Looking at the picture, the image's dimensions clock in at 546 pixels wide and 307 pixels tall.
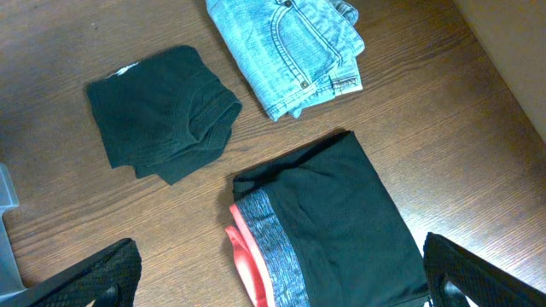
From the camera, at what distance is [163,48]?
0.387m

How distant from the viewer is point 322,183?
13.45 inches

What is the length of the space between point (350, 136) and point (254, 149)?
12.6 centimetres

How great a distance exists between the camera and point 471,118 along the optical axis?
0.385 metres

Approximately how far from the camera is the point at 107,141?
33.2 cm

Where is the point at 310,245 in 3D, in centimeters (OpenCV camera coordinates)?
(4.6, 10.5, 31.4)

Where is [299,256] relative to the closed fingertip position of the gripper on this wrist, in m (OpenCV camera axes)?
(0.033, 0.079, 0.210)

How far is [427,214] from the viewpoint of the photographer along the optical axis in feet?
1.180

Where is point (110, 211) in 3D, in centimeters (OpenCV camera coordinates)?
(-20.1, 7.4, 34.5)

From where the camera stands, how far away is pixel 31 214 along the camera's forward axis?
34.1 centimetres

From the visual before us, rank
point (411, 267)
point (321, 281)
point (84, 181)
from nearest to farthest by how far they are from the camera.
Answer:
1. point (321, 281)
2. point (411, 267)
3. point (84, 181)

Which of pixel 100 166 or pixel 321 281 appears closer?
pixel 321 281

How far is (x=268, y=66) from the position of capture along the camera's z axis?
1.129 ft

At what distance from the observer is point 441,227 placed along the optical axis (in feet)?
1.172

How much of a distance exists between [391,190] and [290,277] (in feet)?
0.572

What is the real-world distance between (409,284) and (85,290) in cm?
35.0

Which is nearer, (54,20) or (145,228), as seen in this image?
(145,228)

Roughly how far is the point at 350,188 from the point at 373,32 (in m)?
0.232

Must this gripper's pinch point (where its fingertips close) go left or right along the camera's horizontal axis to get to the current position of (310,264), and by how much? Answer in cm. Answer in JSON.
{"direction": "right", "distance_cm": 4.4}

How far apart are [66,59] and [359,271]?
0.473 metres

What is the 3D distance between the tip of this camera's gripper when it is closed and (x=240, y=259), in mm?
233

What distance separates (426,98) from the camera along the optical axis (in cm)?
38.8

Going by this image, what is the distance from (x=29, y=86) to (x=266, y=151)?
13.07 inches

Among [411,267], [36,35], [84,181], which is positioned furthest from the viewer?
[36,35]

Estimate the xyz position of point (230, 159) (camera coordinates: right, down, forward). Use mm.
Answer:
(-52, 9, 362)

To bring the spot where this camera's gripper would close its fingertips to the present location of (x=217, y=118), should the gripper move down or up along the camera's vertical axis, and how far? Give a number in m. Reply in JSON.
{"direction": "up", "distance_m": 0.077}

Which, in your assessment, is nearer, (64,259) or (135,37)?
(64,259)
